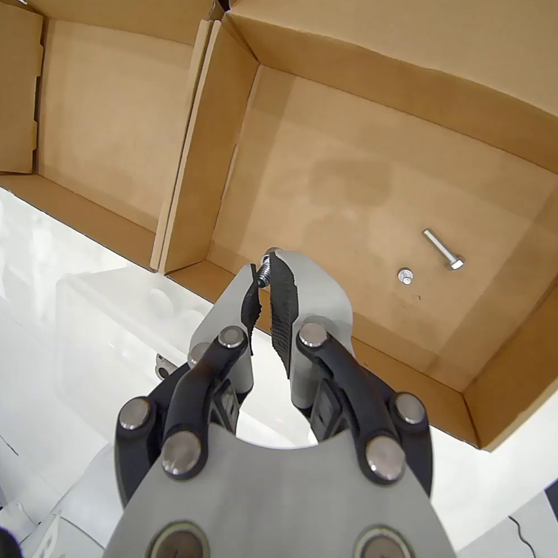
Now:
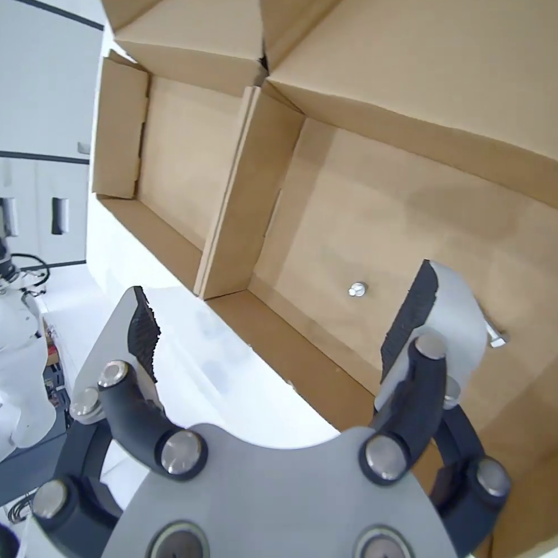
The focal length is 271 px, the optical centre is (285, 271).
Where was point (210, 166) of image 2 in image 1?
[141, 124]
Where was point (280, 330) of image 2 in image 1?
hidden
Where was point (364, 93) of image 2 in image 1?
[343, 32]
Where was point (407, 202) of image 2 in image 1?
[371, 150]
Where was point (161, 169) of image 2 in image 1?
[70, 133]
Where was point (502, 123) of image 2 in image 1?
[470, 65]
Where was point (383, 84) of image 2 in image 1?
[361, 24]
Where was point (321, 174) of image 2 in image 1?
[281, 126]
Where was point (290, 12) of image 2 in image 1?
out of view
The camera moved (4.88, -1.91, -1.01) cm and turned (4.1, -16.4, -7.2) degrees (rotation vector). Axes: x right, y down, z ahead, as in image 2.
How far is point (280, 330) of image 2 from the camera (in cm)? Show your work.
In image 1: hidden, so can't triangulate
Depth ≈ 28.8 cm
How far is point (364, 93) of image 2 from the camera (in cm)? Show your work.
In image 1: (343, 32)
Lens distortion: too large to triangulate
Depth ≈ 15.6 cm
